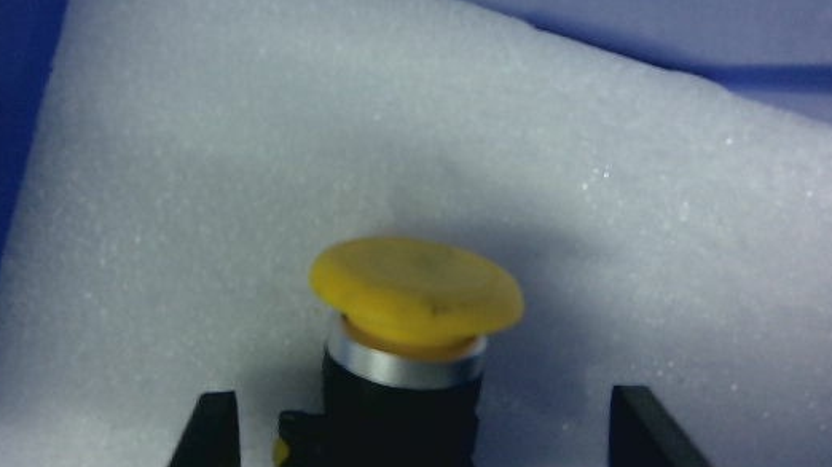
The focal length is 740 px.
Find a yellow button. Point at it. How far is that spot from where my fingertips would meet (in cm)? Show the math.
Where the fingertips would meet: pixel (420, 419), depth ≈ 16.0 cm
Yellow button: pixel (413, 294), depth ≈ 12.5 cm
Forward = object depth - fingertip depth = 12.5 - 16.0 = -3.5 cm
Right of the fingertips ≈ -0.4 cm
Down from the fingertips ≈ -3.4 cm
Total distance = √(forward² + right² + down²) = √((-3.5)² + (-0.4)² + (-3.4)²) = 4.9 cm
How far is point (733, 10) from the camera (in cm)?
9.9
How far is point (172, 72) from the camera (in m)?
0.146
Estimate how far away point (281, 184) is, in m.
0.150
